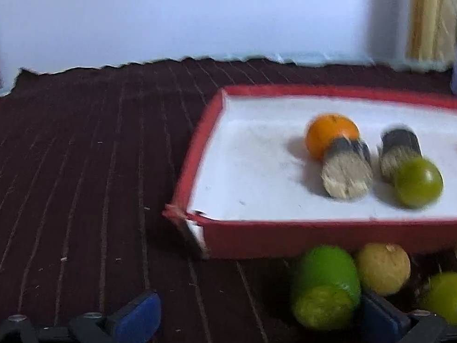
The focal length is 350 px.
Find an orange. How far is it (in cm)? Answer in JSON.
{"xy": [329, 126], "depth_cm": 25.6}
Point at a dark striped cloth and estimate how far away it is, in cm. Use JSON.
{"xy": [38, 216], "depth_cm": 21.6}
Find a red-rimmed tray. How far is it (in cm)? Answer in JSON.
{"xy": [249, 195], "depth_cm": 23.5}
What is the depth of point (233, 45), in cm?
82.9
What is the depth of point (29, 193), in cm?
24.0
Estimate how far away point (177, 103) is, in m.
0.387
